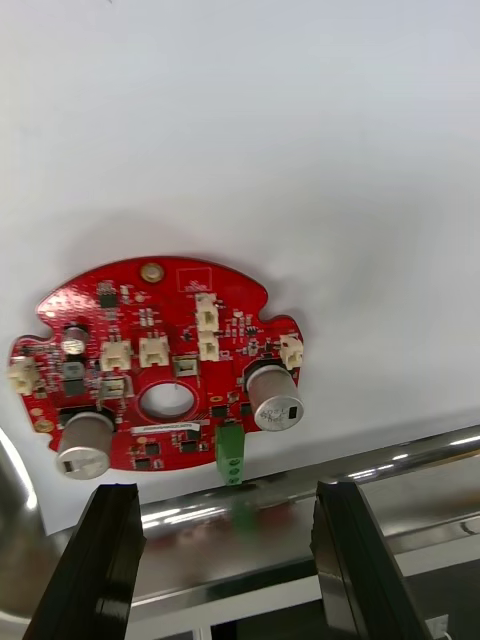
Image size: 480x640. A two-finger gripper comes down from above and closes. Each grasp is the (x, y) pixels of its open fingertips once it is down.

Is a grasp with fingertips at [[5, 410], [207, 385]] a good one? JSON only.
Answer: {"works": false, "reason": "slips"}

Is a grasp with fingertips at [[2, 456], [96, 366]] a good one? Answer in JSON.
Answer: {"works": false, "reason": "slips"}

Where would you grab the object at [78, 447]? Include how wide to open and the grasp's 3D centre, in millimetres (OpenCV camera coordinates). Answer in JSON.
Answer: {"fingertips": [[26, 427], [146, 439]], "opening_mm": 39, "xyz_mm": [-47, 41, 130]}

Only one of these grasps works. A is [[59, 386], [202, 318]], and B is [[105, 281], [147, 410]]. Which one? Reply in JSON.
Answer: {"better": "B", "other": "blocked"}

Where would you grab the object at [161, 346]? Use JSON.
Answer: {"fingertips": [[127, 312], [144, 387]]}

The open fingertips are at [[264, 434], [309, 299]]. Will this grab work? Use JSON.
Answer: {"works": true}

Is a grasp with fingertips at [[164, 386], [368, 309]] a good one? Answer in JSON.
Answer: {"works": false, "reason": "slips"}

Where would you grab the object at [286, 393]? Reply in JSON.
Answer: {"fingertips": [[180, 413], [373, 344]]}

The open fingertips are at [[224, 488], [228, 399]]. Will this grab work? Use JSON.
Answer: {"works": false, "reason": "blocked"}

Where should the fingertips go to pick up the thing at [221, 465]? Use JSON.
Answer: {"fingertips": [[185, 447], [267, 446]]}

